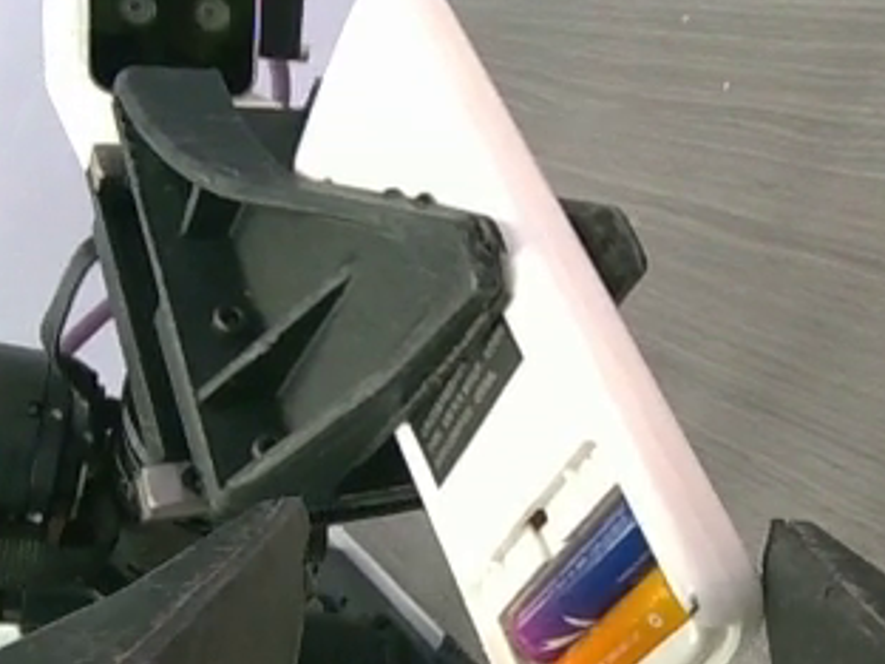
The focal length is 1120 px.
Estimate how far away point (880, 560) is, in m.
0.37
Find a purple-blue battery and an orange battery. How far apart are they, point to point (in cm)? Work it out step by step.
Purple-blue battery: pixel (608, 557), depth: about 16.1 cm
Orange battery: pixel (650, 614), depth: about 15.4 cm
Difference in the image plane: about 0.9 cm
Depth difference = 16.1 - 15.4 = 0.7 cm
Straight-line distance = sqrt(difference in the image plane^2 + depth difference^2) = sqrt(0.9^2 + 0.7^2) = 1.1 cm
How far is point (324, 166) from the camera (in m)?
0.21
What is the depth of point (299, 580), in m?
0.15
